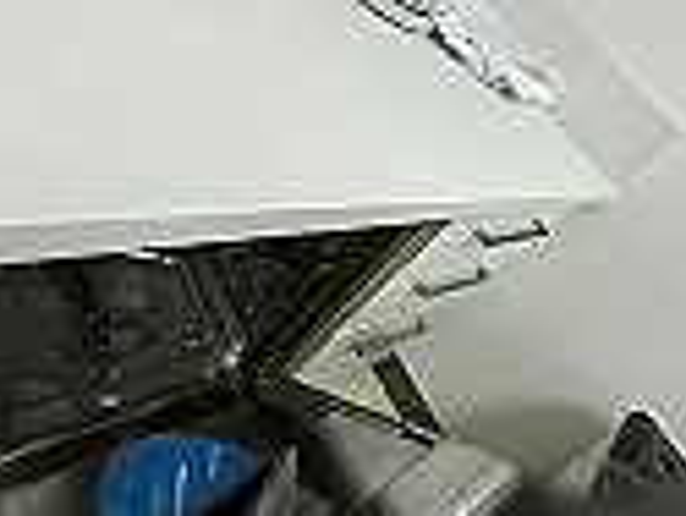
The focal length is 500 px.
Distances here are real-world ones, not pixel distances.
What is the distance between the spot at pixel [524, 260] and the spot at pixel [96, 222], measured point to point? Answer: ~114.3 centimeters.
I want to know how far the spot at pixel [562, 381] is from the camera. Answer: ~126.7 centimeters.
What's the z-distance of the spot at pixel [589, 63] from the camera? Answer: ~111.1 centimeters.
